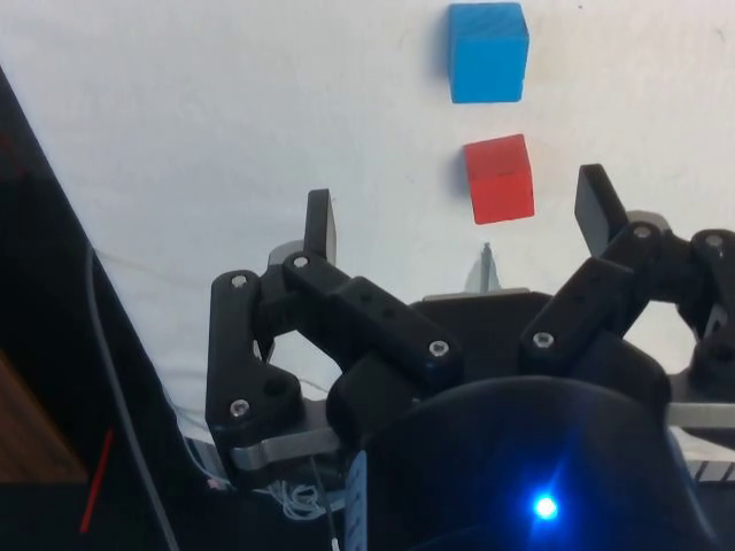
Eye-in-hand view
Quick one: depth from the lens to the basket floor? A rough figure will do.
Not in this picture.
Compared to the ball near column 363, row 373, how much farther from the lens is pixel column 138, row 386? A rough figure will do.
No ball visible.
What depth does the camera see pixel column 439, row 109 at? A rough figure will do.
0.56 meters.
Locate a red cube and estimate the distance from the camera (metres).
column 500, row 179, 0.55 meters
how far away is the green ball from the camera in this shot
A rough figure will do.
Green ball not found.
